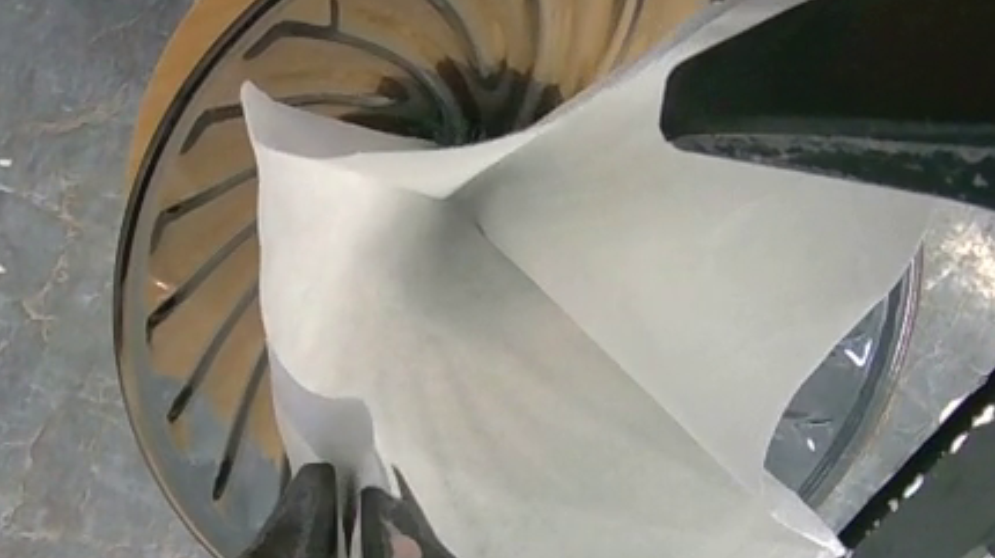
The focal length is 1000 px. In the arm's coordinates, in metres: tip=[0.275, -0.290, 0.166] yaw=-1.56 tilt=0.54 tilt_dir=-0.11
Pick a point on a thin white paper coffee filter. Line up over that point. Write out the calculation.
Thin white paper coffee filter: pixel (563, 297)
Spot straight below the gripper: (312, 242)
Gap right in the image ≈ 0.033 m
Gap up in the image ≈ 0.026 m (measured in the arm's xy plane; from this camera angle, the point appears below the landing spot)
Image right, in the arm's axes = (cos(yaw), sin(yaw)) = (cos(-1.56), sin(-1.56)) = (0.011, -1.000)
Image up, in the arm's axes = (-sin(yaw), cos(yaw)) = (1.000, 0.011)
Move = gap right × image right + gap up × image up = 0.033 × (0.011, -1.000) + 0.026 × (1.000, 0.011) = (0.026, -0.033) m
New position = tip + move = (0.275, -0.290) + (0.026, -0.033) = (0.301, -0.323) m
Distance to move = √(0.026² + (-0.033)²) = 0.042 m
Lined up before moving (within 0.02 m)? 0.042 ≥ 0.02, so no
